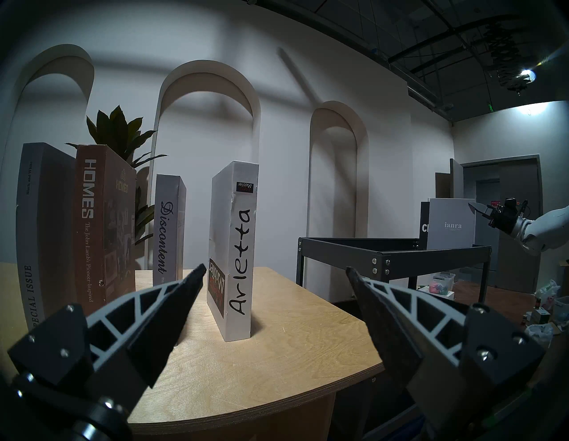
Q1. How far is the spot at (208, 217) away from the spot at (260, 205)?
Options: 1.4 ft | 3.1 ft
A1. 1.4 ft

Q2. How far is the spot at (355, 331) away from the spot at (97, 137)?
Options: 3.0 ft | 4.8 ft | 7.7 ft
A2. 4.8 ft

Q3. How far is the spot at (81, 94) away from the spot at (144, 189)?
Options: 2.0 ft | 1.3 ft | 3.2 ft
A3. 3.2 ft

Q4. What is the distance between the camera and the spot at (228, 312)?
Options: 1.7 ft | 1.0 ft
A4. 1.0 ft

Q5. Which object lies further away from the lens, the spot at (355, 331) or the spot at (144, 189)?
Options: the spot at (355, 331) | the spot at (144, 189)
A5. the spot at (144, 189)

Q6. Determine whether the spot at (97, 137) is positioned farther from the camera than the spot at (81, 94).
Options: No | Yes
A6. No

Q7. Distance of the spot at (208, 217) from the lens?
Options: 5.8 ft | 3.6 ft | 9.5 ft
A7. 5.8 ft

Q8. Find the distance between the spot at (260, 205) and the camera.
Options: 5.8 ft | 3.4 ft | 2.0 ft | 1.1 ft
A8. 5.8 ft

